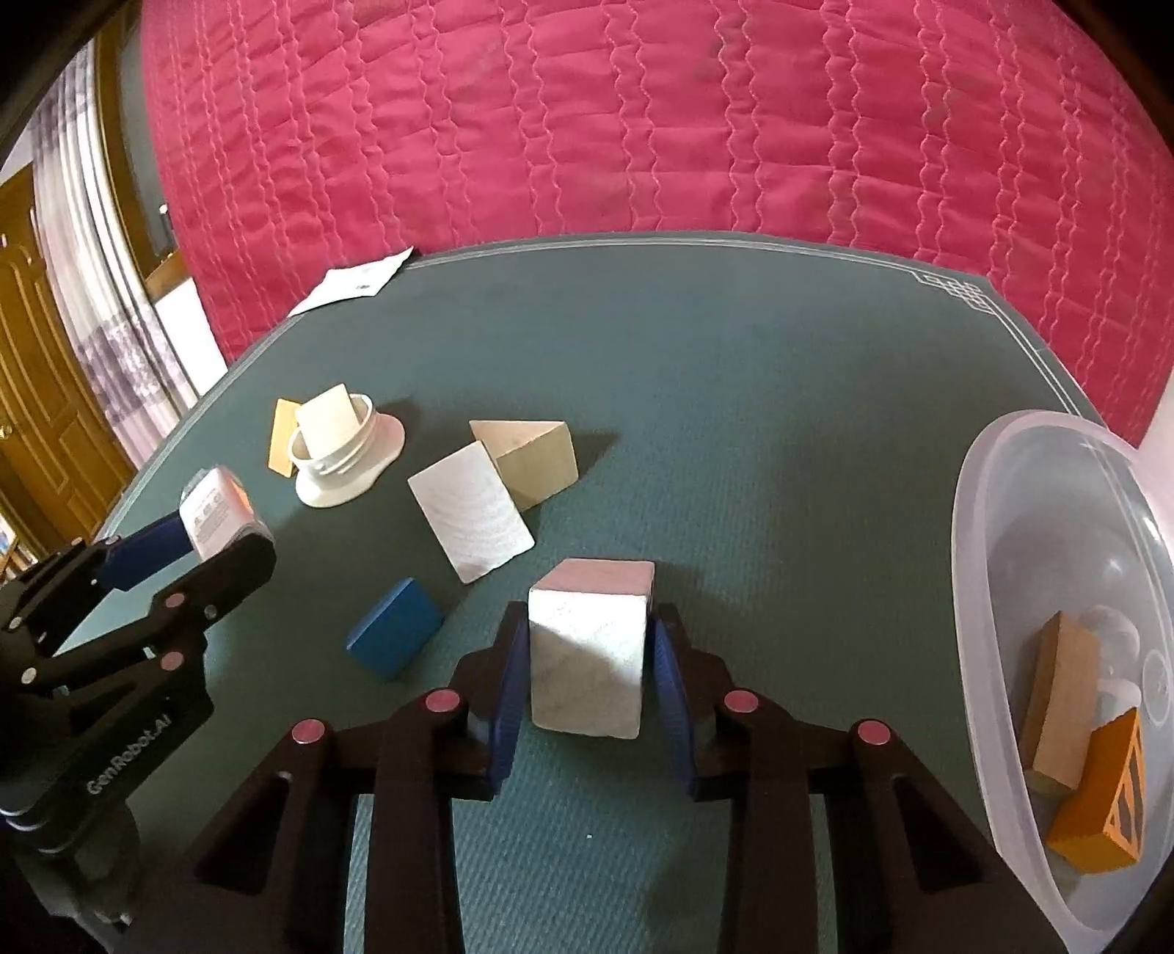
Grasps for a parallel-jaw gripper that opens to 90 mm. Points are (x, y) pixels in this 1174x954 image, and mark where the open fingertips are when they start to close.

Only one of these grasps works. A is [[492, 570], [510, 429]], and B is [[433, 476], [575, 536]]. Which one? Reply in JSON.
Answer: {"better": "B", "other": "slips"}

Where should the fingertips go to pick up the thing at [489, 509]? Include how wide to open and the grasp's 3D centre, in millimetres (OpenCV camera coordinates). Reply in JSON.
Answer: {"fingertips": [[415, 525], [588, 454]], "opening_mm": 72, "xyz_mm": [-33, -3, 168]}

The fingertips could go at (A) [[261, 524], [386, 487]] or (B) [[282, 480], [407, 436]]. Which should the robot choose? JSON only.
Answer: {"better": "B", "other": "slips"}

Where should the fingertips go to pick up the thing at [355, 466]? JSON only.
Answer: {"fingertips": [[278, 478], [416, 428]]}

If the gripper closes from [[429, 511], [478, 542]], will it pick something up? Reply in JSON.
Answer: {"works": false, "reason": "misses"}

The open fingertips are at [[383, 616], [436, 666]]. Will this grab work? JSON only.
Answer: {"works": true}

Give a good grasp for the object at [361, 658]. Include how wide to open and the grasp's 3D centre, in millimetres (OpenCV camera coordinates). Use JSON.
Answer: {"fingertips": [[335, 716], [483, 562]], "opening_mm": 74, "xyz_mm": [-58, 46, 132]}

